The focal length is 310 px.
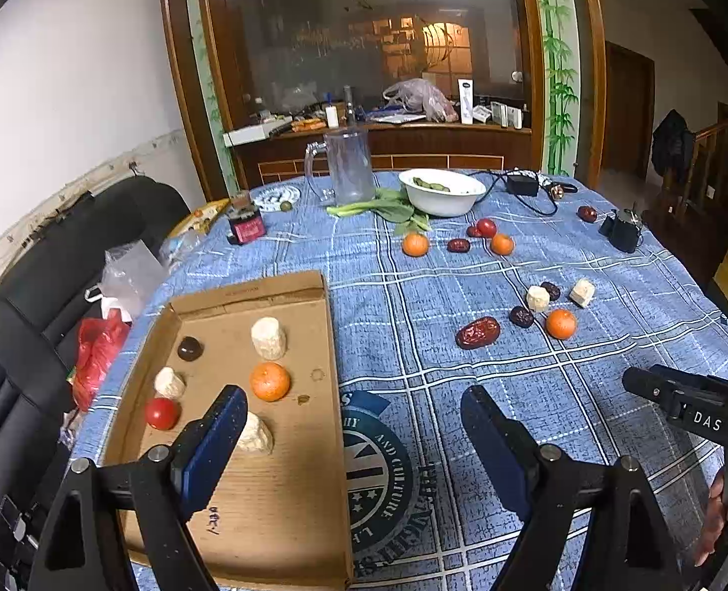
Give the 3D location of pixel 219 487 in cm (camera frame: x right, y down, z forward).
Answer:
(-11.1, 14.7, 18.4)

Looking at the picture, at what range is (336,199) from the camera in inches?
21.82

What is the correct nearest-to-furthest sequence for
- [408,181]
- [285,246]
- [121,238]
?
1. [285,246]
2. [408,181]
3. [121,238]

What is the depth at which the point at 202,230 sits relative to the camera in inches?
39.45

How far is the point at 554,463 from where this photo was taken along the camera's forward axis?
0.205 feet

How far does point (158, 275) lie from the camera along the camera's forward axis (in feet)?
2.337

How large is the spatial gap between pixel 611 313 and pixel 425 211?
1.074 ft

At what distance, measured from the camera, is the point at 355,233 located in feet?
1.555

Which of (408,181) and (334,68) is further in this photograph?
(334,68)

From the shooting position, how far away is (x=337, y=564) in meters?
0.142

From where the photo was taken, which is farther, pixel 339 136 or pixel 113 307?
pixel 113 307

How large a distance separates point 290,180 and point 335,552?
74.9cm

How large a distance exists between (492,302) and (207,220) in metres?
1.147

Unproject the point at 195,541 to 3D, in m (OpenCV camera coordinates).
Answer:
(-0.123, 0.181, 0.146)

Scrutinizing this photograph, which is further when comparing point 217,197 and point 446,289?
point 217,197

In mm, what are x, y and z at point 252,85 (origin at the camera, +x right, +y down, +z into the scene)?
(-506, -976, 1113)

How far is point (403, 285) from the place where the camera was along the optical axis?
0.367m

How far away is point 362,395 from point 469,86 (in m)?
1.020

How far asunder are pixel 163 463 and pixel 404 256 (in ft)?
1.265

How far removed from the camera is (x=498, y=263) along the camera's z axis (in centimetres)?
37.9

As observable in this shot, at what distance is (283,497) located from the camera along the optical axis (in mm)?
181

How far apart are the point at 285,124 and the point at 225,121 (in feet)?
0.992

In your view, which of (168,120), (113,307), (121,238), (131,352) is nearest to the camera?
(131,352)
